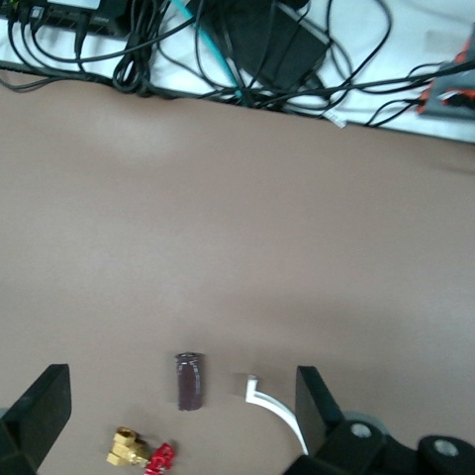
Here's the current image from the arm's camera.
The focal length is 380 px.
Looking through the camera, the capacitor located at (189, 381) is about 17.8 in away.
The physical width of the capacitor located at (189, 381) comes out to 1.2 in.
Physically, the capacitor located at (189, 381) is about 2.6 in in length.
